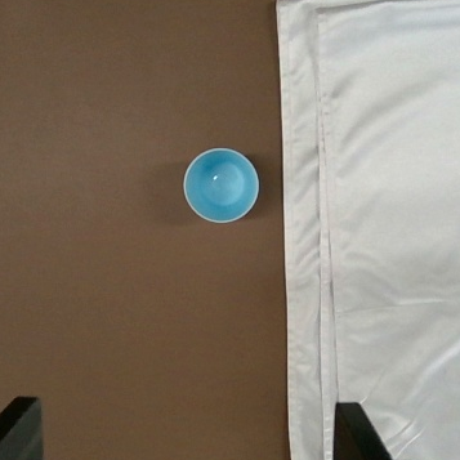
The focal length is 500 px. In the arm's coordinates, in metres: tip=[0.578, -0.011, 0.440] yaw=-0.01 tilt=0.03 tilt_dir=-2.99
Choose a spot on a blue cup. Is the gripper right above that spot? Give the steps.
Blue cup: at (220, 184)
Going straight down, the gripper lands at: (223, 253)
Offset right in the picture ≈ -0.001 m
Offset up in the picture ≈ 0.083 m
Picture right, in the arm's axes = (cos(yaw), sin(yaw)) = (cos(-0.01), sin(-0.01)) = (1.000, -0.010)
Picture up, in the arm's axes = (-sin(yaw), cos(yaw)) = (0.010, 1.000)
Move = offset right * picture right + offset up * picture up = -0.001 * (1.000, -0.010) + 0.083 * (0.010, 1.000) = (0.000, 0.083) m
Goal = tip + move = (0.578, -0.011) + (0.000, 0.083) = (0.578, 0.072) m
Distance to move = sqrt(0.000^2 + 0.083^2) = 0.083 m
Lined up (within 0.02 m)? 0.083 >= 0.02, so no
